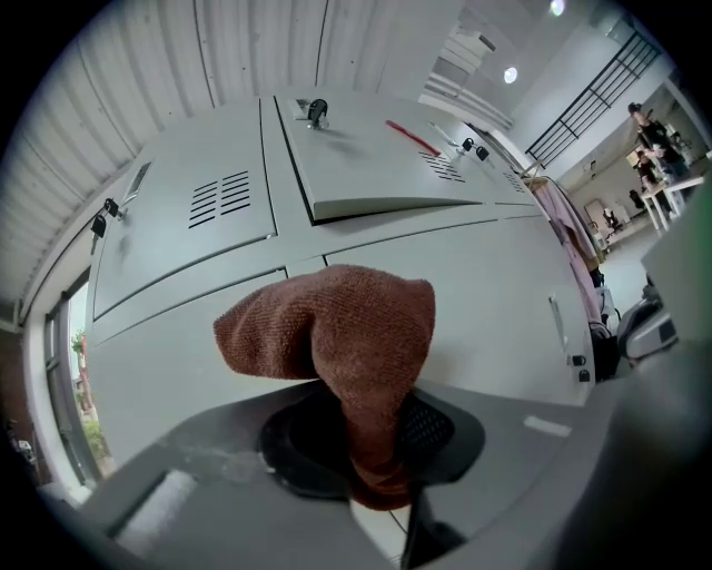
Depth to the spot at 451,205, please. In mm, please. About 180 millimeters from the camera.
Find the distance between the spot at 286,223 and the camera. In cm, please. The spot at 286,223 sits about 12.9 centimeters away.
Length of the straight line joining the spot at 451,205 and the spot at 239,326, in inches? Just about 9.3 inches.
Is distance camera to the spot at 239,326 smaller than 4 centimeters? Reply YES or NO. NO
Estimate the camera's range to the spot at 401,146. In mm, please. Estimated at 186 millimeters.
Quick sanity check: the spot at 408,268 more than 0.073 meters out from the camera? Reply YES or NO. YES
